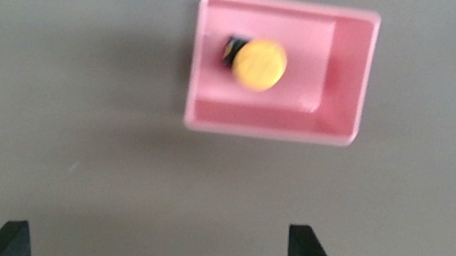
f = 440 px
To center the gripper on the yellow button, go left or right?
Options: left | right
right
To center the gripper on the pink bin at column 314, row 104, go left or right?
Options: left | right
right
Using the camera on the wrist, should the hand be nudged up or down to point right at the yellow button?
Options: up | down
up
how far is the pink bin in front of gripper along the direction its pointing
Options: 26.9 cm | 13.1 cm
26.9 cm
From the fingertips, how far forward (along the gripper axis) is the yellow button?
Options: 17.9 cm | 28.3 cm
17.9 cm
